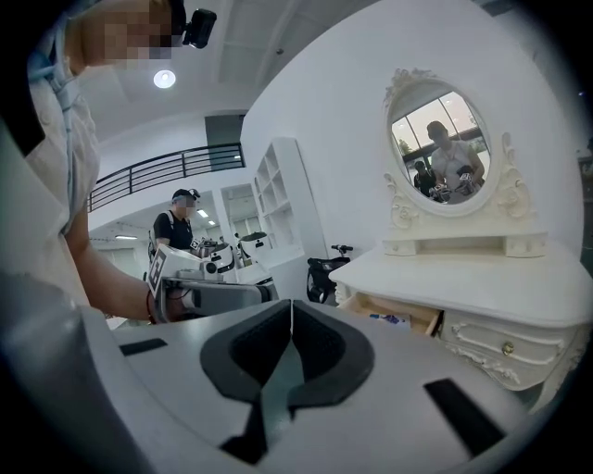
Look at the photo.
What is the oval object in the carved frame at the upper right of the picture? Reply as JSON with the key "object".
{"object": "mirror"}
When you look at this picture and think about how far things are from the camera, which would you say is nearer, the point at <406, 158> or the point at <321, 282>?
point at <406, 158>
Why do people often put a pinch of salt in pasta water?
It seasons the pasta as it cooks.
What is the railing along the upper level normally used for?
Stopping people from falling
Is the point at <355, 172> nearer the camera than the point at <236, 215>, or is it the reverse?
point at <355, 172>
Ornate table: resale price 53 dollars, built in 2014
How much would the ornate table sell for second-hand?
53 dollars
is the point at <417, 197> behind the drawer seen at <397, 315> depth-wise
Yes
What's the distance from my viewpoint to the point at <368, 210> in cm?
82.3
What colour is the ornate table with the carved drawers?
Creamy white
